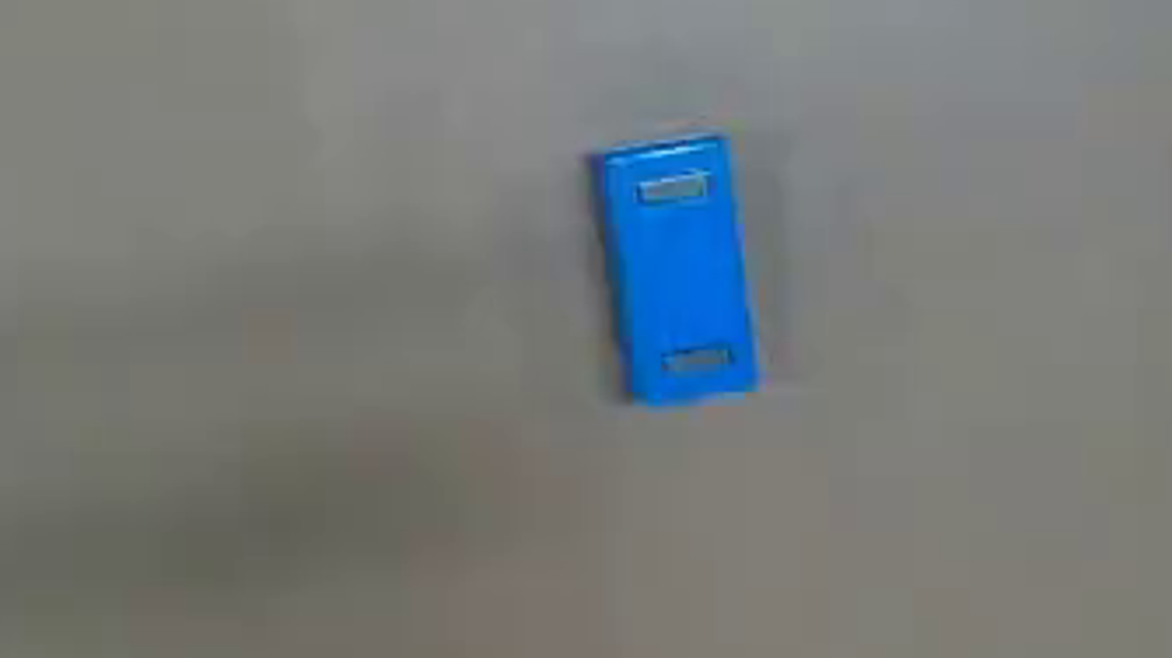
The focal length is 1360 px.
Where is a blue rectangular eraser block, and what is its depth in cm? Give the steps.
Pixel: (666, 190)
Endpoints: (660, 145), (696, 398)
Apparent size = √((696 - 660)² + (398 - 145)²) = 256 px
Physical size ≈ 10.8 cm
Distance from the camera = focal length × physical size / apparent size = 1360 × 10.8 / 256 = 57.4 cm
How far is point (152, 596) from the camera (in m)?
0.60
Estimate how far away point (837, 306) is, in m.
0.60
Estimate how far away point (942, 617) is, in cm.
61.8
